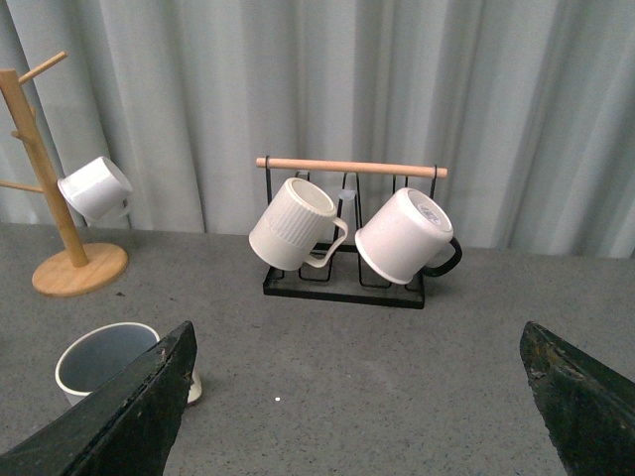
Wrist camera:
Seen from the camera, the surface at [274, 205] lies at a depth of 19.5 in.
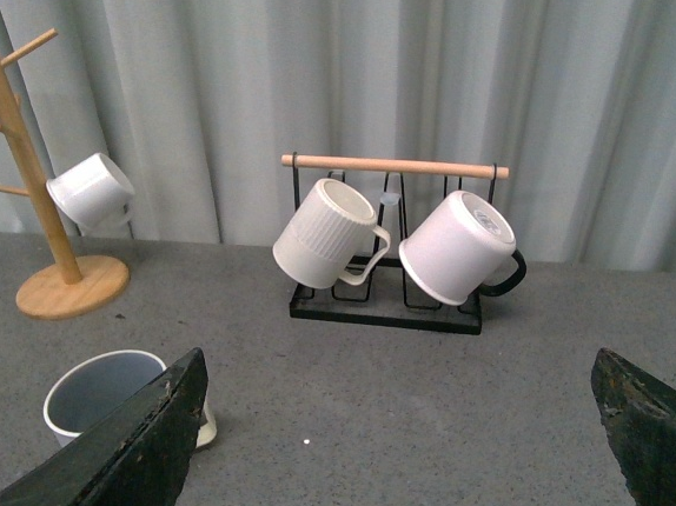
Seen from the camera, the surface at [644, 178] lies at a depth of 24.0 in.
